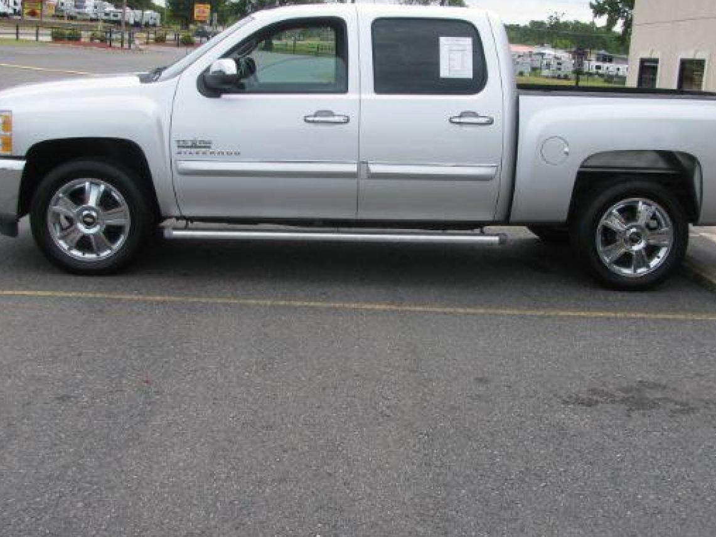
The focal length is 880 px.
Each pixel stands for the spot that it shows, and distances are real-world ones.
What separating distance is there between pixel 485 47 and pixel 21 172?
11.7ft

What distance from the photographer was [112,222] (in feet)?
21.8

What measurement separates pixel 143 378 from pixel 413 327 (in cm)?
188

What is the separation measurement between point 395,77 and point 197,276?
2164mm

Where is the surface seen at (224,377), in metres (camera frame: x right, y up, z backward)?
(-0.73, -0.60, -4.88)

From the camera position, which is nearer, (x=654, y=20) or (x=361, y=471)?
(x=361, y=471)

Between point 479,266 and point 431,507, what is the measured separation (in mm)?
4228

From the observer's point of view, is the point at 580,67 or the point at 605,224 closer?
the point at 605,224

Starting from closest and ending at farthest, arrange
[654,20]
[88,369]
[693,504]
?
[693,504] → [88,369] → [654,20]

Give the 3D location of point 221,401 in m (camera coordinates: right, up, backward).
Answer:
(-0.70, -0.68, -4.57)

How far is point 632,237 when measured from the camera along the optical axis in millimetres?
6820

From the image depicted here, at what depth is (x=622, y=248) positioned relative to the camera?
22.5 ft

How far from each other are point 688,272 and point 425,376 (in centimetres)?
350

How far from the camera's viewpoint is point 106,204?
6664 millimetres

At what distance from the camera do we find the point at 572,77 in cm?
4315

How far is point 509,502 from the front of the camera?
3658 millimetres

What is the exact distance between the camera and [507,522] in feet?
11.5

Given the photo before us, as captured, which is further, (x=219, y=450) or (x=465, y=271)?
(x=465, y=271)

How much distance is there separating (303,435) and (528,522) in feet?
3.87

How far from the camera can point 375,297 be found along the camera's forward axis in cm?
656

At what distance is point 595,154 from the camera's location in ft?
21.8

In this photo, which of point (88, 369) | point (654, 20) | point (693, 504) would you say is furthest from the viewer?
point (654, 20)

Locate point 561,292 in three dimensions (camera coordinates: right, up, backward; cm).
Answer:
(159, -19, -690)
